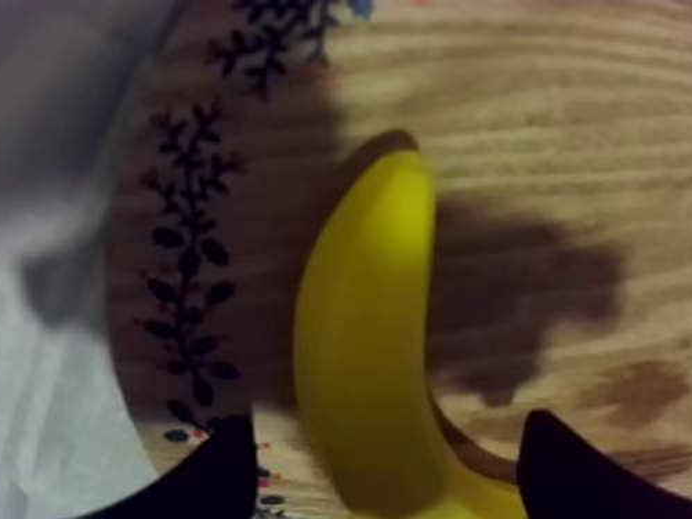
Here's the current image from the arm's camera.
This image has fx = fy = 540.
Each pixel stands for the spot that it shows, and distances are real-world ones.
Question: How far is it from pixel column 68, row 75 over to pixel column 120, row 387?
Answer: 8.8 cm

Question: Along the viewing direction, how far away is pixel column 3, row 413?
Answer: 16.8 cm

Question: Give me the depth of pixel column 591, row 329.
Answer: 14.2 cm

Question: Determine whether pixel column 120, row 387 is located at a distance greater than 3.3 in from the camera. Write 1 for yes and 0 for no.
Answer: 1

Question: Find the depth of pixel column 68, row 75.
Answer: 11.8 cm

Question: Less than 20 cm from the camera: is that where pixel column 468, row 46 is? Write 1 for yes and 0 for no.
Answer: 1

